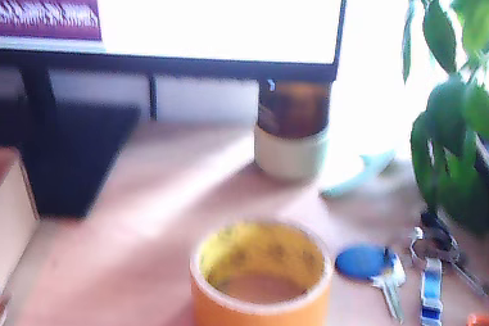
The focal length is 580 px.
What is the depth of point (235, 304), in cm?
33.9
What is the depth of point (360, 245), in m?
0.444
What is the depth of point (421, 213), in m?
0.472
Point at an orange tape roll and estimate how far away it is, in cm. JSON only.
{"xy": [268, 322], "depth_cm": 33.9}
